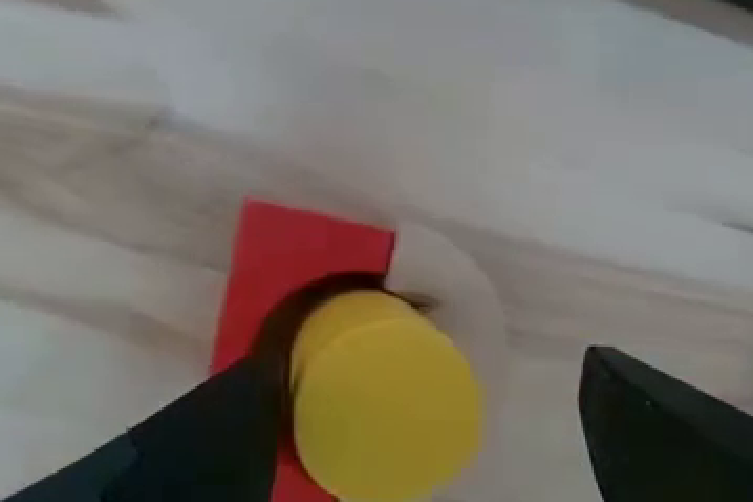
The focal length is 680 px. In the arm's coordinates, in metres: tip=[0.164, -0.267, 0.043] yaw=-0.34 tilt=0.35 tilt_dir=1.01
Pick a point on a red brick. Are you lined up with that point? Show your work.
Red brick: pixel (288, 303)
Where the gripper would land: (434, 378)
Offset right in the picture ≈ -0.025 m
Offset up in the picture ≈ 0.009 m
Picture right, in the arm's axes = (cos(yaw), sin(yaw)) = (cos(-0.34), sin(-0.34)) = (0.943, -0.333)
Picture up, in the arm's axes = (-sin(yaw), cos(yaw)) = (0.333, 0.943)
Move = offset right * picture right + offset up * picture up = -0.025 * (0.943, -0.333) + 0.009 * (0.333, 0.943) = (-0.021, 0.017) m
New position = tip + move = (0.164, -0.267) + (-0.021, 0.017) = (0.143, -0.250) m
Length of the move = sqrt((-0.021)^2 + 0.017^2) = 0.027 m
Lined up (within 0.02 m)? 0.027 >= 0.02, so no
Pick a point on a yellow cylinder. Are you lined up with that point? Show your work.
Yellow cylinder: pixel (382, 398)
Where the gripper would land: (434, 378)
Offset right in the picture ≈ -0.009 m
Offset up in the picture ≈ -0.002 m
Picture right, in the arm's axes = (cos(yaw), sin(yaw)) = (cos(-0.34), sin(-0.34)) = (0.943, -0.333)
Picture up, in the arm's axes = (-sin(yaw), cos(yaw)) = (0.333, 0.943)
Move = offset right * picture right + offset up * picture up = -0.009 * (0.943, -0.333) + (-0.002) * (0.333, 0.943) = (-0.009, 0.001) m
New position = tip + move = (0.164, -0.267) + (-0.009, 0.001) = (0.155, -0.266) m
Length of the move = sqrt((-0.009)^2 + 0.001^2) = 0.009 m
Lined up (within 0.02 m)? 0.009 < 0.02, so yes
